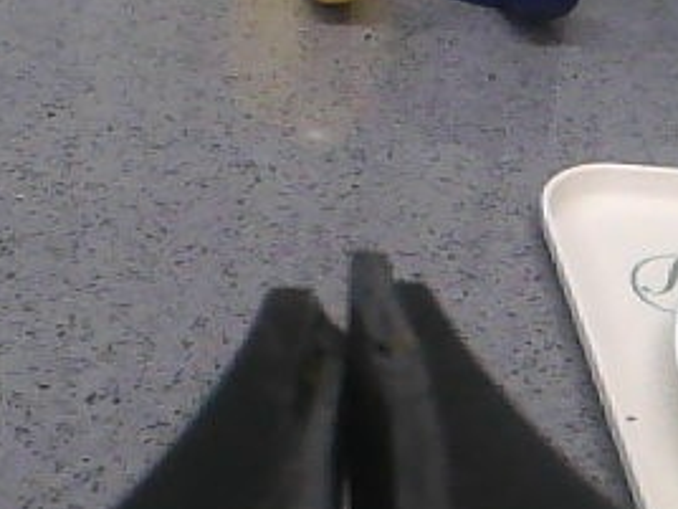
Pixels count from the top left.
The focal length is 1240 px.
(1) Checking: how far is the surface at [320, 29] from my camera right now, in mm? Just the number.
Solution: 550
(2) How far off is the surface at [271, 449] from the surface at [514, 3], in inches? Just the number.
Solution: 20.1
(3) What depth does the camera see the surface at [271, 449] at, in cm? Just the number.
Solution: 9.0
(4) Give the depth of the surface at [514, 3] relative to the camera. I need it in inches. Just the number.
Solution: 22.6
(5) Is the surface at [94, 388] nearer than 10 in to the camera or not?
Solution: No
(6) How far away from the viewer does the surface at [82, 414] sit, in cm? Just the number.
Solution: 34.5
